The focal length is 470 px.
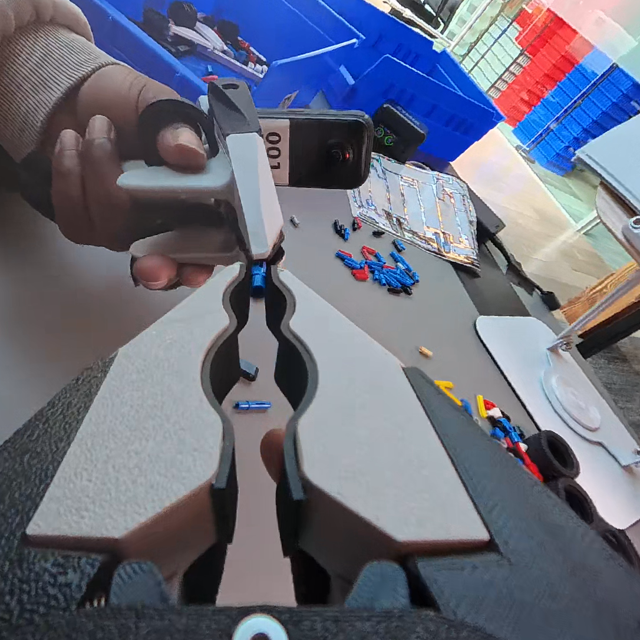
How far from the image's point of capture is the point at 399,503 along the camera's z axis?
0.232ft

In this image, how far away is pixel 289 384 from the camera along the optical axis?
0.106 metres

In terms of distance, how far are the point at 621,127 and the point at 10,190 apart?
1.787 ft

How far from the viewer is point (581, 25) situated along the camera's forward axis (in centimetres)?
438.4

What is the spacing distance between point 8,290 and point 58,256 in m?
0.041

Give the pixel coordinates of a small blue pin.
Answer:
(257, 280)

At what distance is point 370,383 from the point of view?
9.2cm

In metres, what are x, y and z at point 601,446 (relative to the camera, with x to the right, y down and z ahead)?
(0.277, 0.128, 0.521)

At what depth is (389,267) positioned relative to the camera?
499 millimetres

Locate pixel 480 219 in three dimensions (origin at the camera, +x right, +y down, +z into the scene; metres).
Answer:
(0.209, -0.137, 0.674)

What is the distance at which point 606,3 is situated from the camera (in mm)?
4231

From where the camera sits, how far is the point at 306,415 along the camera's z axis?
0.083m

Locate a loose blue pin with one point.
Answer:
(251, 406)

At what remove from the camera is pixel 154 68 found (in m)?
0.404
